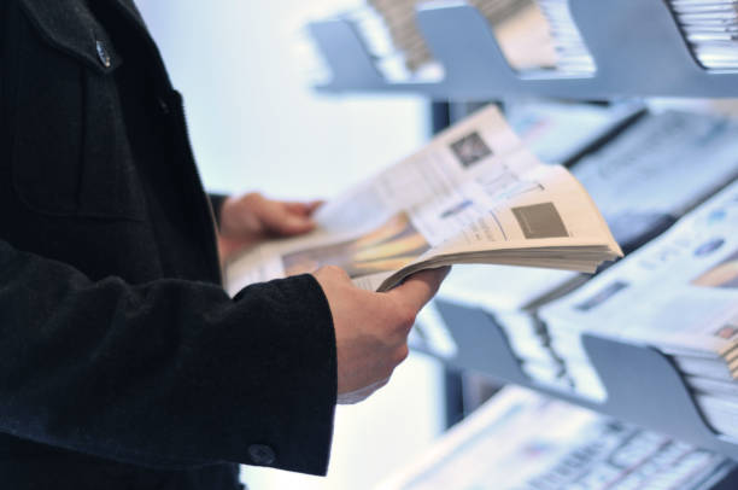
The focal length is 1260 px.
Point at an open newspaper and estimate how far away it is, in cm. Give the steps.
Pixel: (447, 215)
Edges: (227, 269), (585, 193)
Apparent span = sqrt((585 - 227)**2 + (269 - 193)**2) = 366 px
Actual span ~ 38.0 cm
Distance = focal length * actual span / apparent span = 1260 * 38.0 / 366 = 130.8 cm
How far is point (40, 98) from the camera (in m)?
1.111
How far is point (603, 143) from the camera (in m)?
1.650
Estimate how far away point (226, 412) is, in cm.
102.5
